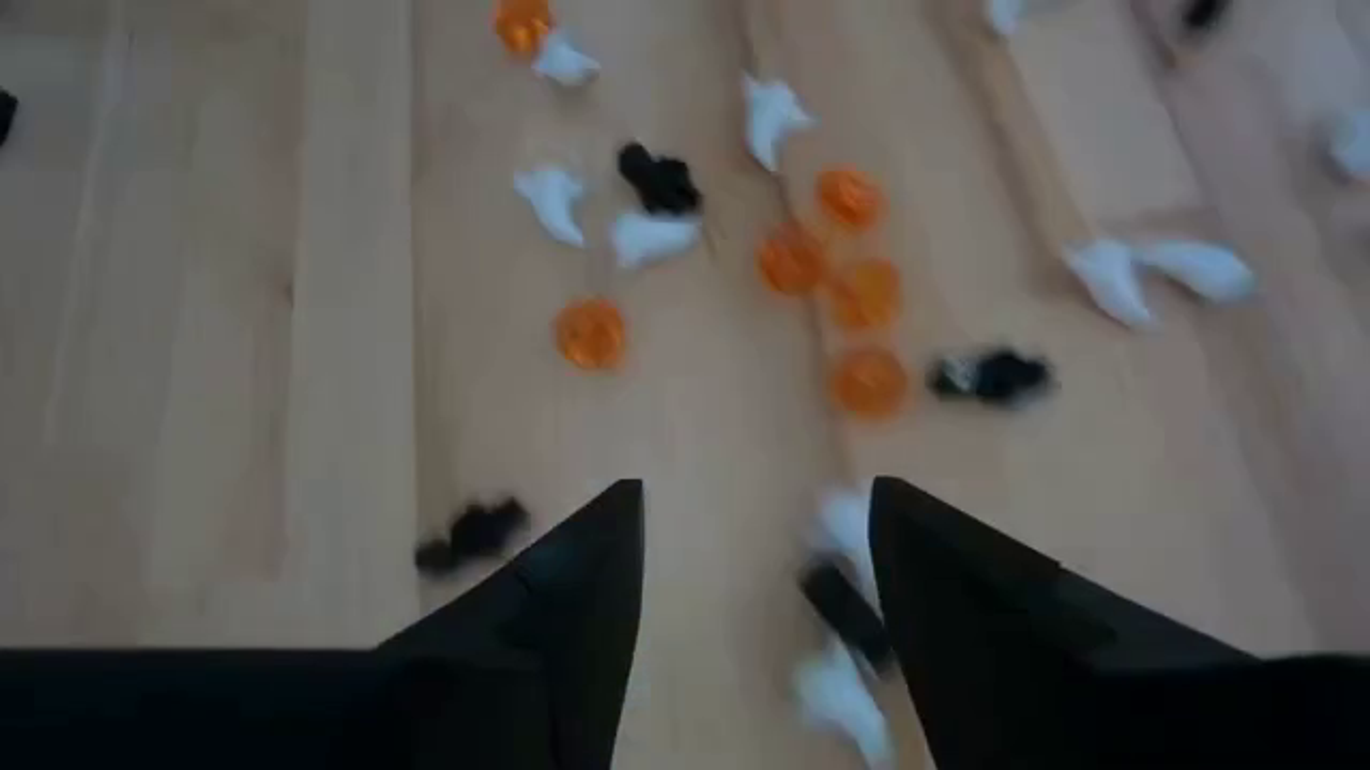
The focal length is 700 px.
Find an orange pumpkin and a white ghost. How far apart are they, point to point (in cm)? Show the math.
Orange pumpkin: at (591, 341), depth ~ 23.1 cm
White ghost: at (544, 185), depth ~ 25.0 cm
Difference across the image ~ 6.1 cm
Depth difference = 25.0 - 23.1 = 1.9 cm
Straight-line distance = sqrt(difference across the image**2 + depth difference**2) = sqrt(6.1**2 + 1.9**2) = 6.4 cm
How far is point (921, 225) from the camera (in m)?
0.237
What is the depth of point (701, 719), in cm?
19.3
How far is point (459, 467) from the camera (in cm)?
22.3
